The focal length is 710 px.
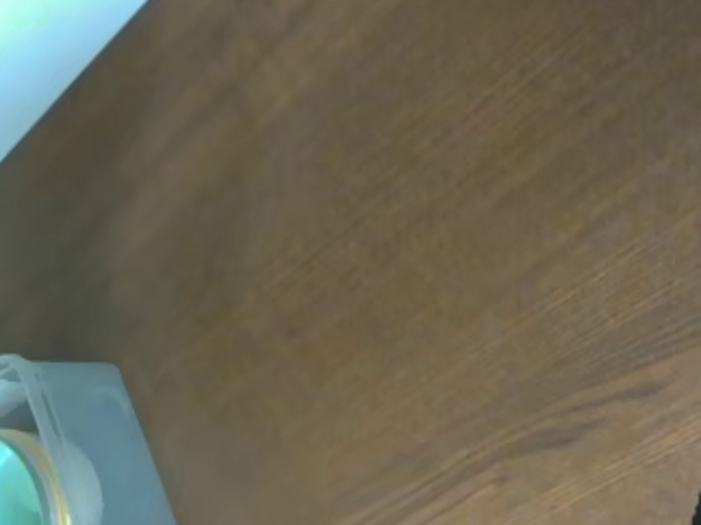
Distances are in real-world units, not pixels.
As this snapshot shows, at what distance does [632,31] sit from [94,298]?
40.7cm

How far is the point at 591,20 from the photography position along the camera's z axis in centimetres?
39.9

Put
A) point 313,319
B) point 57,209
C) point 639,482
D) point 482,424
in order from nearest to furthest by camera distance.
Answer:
point 639,482
point 482,424
point 313,319
point 57,209

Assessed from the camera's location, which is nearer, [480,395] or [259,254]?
[480,395]

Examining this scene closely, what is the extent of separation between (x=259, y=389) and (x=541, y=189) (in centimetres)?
22.0

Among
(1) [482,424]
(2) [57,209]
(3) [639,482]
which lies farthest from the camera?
(2) [57,209]

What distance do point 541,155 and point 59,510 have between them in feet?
1.23

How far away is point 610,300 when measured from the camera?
38.5 cm

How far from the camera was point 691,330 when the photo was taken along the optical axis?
368 mm

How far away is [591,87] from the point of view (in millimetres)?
397

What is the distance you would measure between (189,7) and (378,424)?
326mm

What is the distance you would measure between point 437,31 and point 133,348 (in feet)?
1.00

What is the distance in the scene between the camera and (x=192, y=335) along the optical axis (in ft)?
1.62

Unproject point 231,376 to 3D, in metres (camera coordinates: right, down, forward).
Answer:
(-0.082, 0.078, 0.477)

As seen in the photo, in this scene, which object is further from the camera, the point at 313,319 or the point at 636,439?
the point at 313,319

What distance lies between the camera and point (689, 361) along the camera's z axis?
1.207 ft

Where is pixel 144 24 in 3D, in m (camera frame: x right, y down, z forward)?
(-0.156, -0.180, 0.528)

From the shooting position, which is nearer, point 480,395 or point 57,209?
point 480,395

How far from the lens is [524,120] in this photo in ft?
1.35

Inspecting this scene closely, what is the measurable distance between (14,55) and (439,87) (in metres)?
0.31

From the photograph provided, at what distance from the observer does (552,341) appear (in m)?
0.40

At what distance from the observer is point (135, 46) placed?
1.738 ft

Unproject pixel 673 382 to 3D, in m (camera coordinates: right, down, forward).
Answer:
(0.167, 0.063, 0.370)
